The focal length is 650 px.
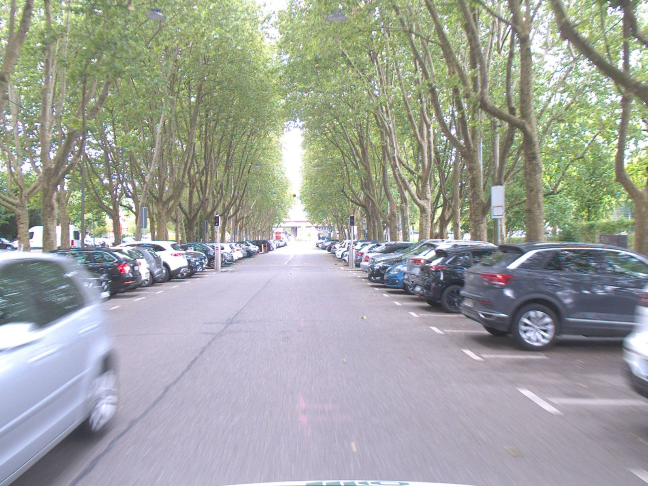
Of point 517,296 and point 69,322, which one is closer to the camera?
point 69,322

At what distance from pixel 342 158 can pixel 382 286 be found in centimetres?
5843

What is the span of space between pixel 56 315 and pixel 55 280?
0.95 metres

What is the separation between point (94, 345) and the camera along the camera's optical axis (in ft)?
15.6

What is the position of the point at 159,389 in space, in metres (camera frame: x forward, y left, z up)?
(6.82, 1.71, -1.45)

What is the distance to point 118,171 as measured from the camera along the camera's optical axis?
70256 millimetres

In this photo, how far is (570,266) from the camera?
9709 mm

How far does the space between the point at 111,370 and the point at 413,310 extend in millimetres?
9950

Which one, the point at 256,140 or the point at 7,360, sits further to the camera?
the point at 256,140

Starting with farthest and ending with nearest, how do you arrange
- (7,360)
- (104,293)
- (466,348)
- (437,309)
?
(437,309) > (466,348) > (104,293) > (7,360)

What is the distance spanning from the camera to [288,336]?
10.5 m

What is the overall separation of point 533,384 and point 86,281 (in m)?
4.69

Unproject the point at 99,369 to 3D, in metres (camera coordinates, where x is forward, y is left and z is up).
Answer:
(4.93, 1.69, -0.91)

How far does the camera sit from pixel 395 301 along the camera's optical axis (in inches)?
654

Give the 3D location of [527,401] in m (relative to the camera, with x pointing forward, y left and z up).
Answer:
(6.27, -1.94, -1.45)

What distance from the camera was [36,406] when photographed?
12.1 feet

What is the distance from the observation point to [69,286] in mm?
4839

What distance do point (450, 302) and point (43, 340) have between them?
11.5 m

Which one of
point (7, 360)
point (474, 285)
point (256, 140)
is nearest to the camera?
point (7, 360)

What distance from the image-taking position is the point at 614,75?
1461cm

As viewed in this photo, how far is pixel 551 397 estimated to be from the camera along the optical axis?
21.5ft

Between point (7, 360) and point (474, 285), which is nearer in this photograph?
point (7, 360)

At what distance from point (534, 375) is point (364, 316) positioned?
5.91 metres
